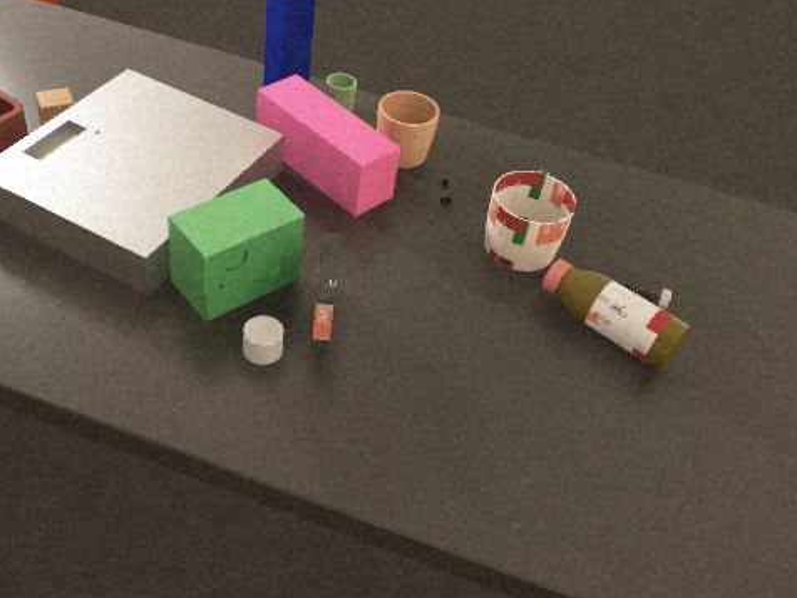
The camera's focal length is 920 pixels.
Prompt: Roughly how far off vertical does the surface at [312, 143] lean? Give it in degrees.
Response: approximately 1°

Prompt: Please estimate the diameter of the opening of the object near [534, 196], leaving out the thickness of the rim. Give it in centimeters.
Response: approximately 7.2 cm

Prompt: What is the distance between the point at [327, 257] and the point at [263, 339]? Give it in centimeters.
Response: approximately 8.5 cm

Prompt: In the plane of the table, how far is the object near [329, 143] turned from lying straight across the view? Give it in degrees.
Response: approximately 45°

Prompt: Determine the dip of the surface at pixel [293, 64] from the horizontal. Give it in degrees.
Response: approximately 90°

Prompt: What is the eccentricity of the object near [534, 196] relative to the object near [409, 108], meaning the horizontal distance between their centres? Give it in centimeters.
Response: approximately 17.0 cm

